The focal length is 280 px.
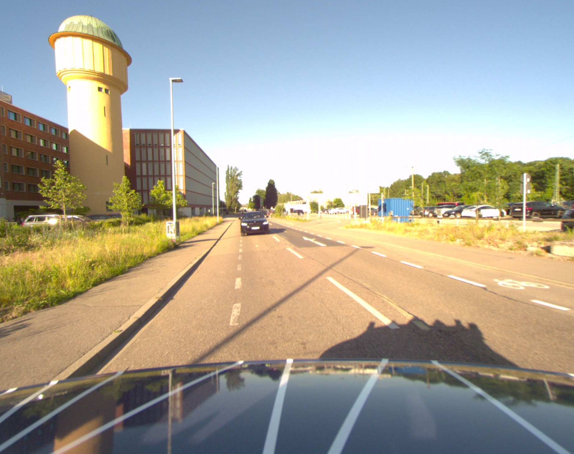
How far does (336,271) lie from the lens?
777 centimetres

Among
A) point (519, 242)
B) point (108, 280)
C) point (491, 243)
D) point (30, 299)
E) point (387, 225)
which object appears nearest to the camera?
point (30, 299)

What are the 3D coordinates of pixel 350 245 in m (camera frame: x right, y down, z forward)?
(3.15, 0.87, 13.77)

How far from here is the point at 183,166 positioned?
66404 millimetres

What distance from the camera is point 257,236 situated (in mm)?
19541

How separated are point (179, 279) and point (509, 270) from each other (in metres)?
8.89

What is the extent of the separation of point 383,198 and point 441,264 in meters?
15.5

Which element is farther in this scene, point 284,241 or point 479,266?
point 284,241

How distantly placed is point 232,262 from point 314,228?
1817 centimetres

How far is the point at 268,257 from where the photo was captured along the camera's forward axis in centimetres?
1065

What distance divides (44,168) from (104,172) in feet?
46.6

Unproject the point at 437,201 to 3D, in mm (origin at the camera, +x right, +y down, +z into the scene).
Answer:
(40492, -6845, 75152)

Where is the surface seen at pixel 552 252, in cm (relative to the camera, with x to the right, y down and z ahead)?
(806, 75, 847)

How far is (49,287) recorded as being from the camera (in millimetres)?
6263

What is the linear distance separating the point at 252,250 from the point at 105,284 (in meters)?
6.71

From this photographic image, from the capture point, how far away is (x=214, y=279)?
769 centimetres

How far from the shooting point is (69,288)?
632cm

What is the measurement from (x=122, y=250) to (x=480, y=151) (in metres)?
16.2

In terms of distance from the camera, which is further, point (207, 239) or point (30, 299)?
point (207, 239)

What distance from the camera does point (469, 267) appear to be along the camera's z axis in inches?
326

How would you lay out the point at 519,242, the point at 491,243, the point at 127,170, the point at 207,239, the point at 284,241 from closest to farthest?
the point at 519,242 < the point at 491,243 < the point at 284,241 < the point at 207,239 < the point at 127,170

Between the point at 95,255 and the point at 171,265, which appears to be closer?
the point at 95,255

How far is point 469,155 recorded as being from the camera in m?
13.8
